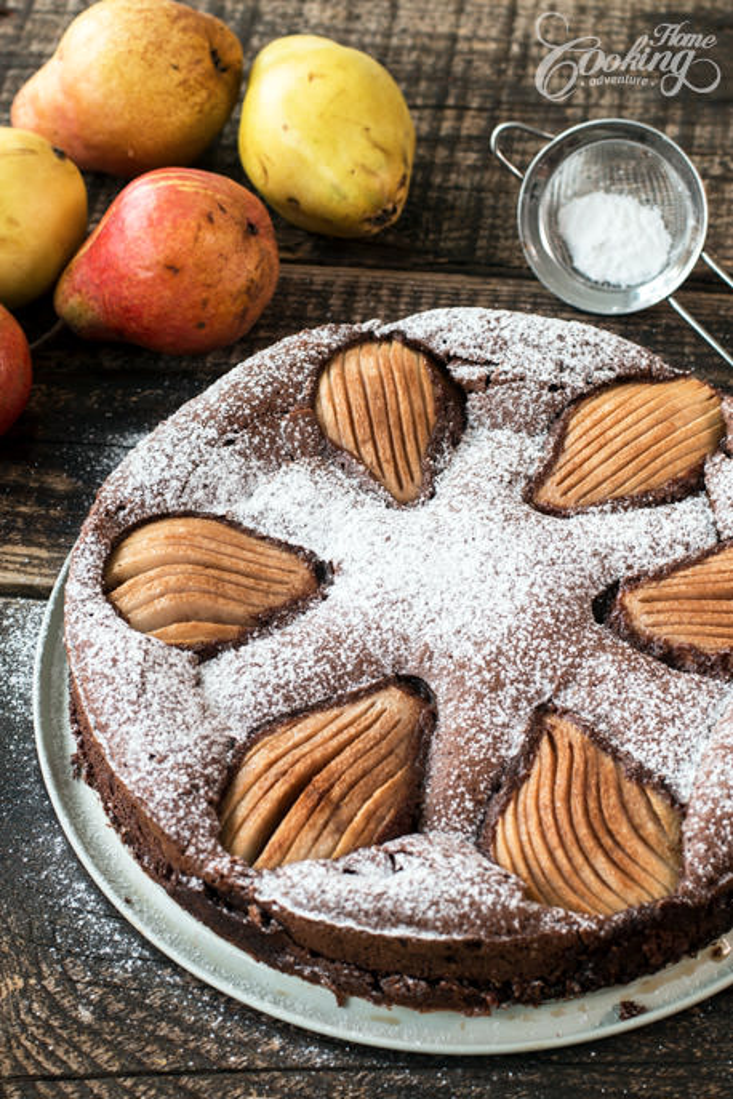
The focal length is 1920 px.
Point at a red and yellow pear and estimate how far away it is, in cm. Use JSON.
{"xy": [173, 264], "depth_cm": 76.3}
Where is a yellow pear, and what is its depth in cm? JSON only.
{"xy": [327, 136], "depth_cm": 80.0}
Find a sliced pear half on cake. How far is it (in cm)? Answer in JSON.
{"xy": [204, 579], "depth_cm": 66.9}
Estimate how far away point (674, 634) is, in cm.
66.1
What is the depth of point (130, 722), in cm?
64.2
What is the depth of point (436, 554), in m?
0.677
